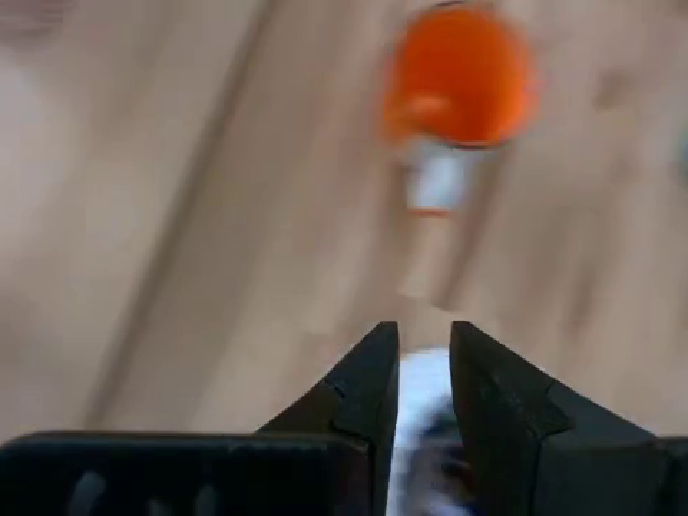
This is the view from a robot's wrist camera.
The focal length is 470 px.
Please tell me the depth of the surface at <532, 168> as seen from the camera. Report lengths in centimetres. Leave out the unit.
36.1

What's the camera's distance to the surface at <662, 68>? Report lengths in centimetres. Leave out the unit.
37.8

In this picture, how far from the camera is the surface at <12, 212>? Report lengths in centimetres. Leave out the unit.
28.5

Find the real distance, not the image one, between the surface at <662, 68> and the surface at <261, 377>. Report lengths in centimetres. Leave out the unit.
42.0

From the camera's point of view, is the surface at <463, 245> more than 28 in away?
nope

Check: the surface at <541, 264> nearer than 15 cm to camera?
nope

